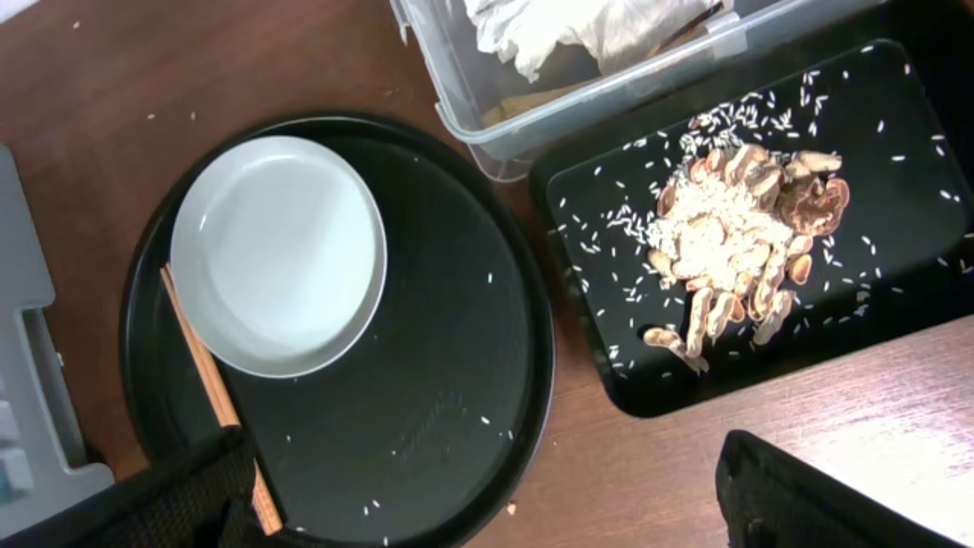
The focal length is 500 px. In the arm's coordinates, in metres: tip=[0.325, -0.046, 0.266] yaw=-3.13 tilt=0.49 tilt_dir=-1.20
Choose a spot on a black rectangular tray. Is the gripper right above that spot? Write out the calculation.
Black rectangular tray: pixel (853, 305)
Going straight down, the gripper lands at: (552, 333)
Error right in the picture ~ 0.197 m
Error up in the picture ~ 0.024 m
Picture right, in the arm's axes = (cos(yaw), sin(yaw)) = (cos(-3.13), sin(-3.13)) = (-1.000, -0.012)
Picture up, in the arm's axes = (-sin(yaw), cos(yaw)) = (0.012, -1.000)
Move = error right * picture right + error up * picture up = 0.197 * (-1.000, -0.012) + 0.024 * (0.012, -1.000) = (-0.197, -0.026) m
Target = tip + move = (0.325, -0.046) + (-0.197, -0.026) = (0.128, -0.072) m
Length of the move = sqrt((-0.197)**2 + (-0.026)**2) = 0.199 m
Lined up (within 0.02 m)? 0.199 >= 0.02, so no
